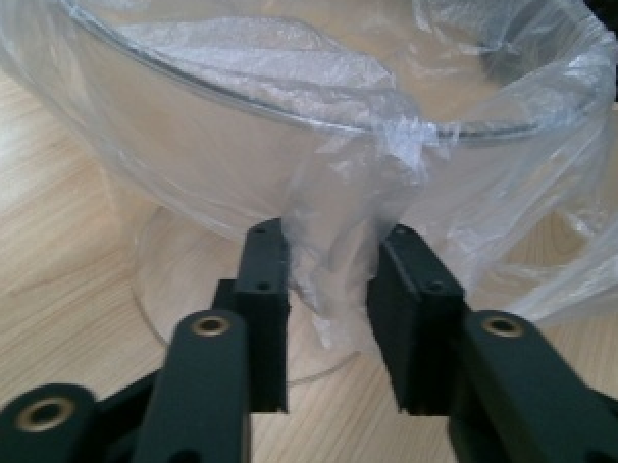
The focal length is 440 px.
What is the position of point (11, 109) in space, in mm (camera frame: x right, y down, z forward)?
(-198, -81, 284)

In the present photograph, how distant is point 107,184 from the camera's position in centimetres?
25.9

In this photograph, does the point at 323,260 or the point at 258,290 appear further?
the point at 323,260

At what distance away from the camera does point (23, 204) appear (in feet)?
0.780

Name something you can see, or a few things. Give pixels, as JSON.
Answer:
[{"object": "thin transparent plastic bag", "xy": [470, 221]}]

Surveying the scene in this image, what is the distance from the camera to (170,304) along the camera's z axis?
0.724 ft

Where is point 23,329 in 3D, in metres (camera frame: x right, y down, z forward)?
(-0.131, 0.045, 0.196)

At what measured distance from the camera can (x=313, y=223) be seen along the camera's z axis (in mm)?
98

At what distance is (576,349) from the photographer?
260 millimetres

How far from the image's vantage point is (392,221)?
0.095m

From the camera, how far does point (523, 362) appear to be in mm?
65

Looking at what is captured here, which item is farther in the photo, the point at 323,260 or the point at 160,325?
the point at 160,325

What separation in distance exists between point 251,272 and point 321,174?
0.081 feet

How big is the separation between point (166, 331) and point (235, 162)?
0.455 ft

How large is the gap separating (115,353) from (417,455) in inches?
5.72

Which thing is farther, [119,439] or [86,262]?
[86,262]

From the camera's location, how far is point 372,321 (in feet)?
0.342

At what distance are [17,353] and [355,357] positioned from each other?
157 mm
